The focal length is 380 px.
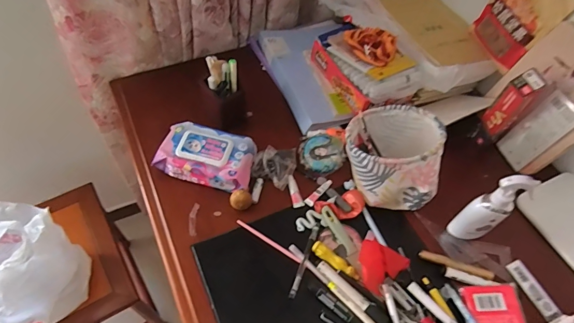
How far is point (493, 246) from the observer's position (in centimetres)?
67.2

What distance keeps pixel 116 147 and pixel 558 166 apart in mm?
1044

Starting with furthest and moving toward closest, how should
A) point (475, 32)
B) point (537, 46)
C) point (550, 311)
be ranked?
point (475, 32)
point (537, 46)
point (550, 311)

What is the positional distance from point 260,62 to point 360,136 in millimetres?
343

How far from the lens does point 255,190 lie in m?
0.693

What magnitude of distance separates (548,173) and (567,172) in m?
0.040

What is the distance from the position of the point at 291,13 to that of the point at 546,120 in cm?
60.8

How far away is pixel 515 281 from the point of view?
640 millimetres

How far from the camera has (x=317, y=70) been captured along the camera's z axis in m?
0.843

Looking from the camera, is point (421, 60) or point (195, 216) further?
point (421, 60)

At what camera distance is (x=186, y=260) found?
2.030ft

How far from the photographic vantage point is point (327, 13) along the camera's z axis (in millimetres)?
998

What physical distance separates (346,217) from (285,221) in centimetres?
11.2

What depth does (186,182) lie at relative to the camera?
699 mm

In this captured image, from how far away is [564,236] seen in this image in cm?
69.0

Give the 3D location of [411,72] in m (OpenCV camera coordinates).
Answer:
(0.252, -0.181, 0.758)

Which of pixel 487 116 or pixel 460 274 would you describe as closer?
pixel 460 274

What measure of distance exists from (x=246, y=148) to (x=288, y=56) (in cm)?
28.6

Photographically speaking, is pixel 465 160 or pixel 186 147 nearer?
pixel 186 147

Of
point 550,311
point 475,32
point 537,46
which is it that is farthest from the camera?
point 475,32

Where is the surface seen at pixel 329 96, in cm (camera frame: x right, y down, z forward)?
(9.1, -14.1, 80.5)

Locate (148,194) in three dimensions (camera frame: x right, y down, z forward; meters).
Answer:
(-0.253, 0.060, 0.687)

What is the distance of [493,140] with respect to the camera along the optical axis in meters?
0.788
